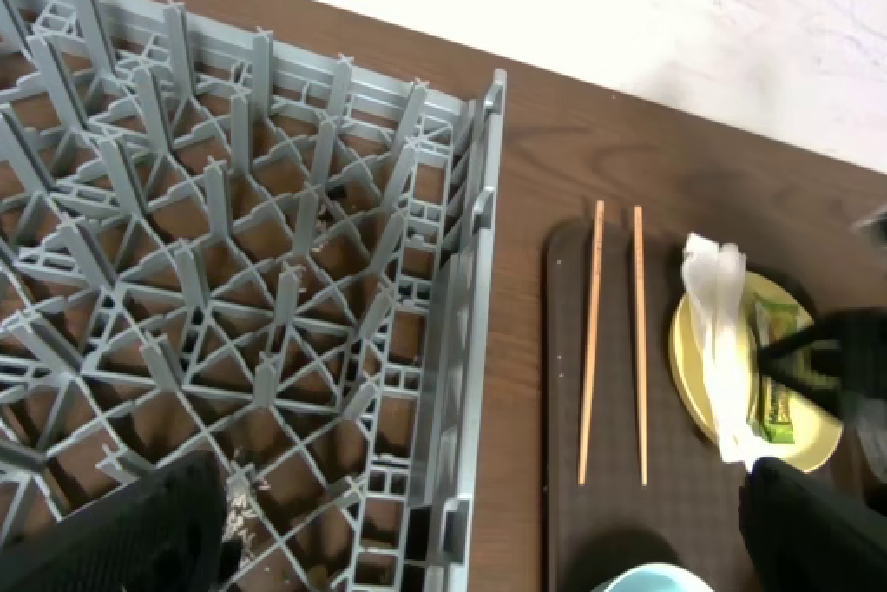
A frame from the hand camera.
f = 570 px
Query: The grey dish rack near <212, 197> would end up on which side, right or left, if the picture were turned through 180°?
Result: Right
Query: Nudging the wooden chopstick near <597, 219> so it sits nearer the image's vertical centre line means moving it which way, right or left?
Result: Left
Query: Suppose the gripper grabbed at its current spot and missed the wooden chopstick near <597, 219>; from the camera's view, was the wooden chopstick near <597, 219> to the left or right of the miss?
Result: Right
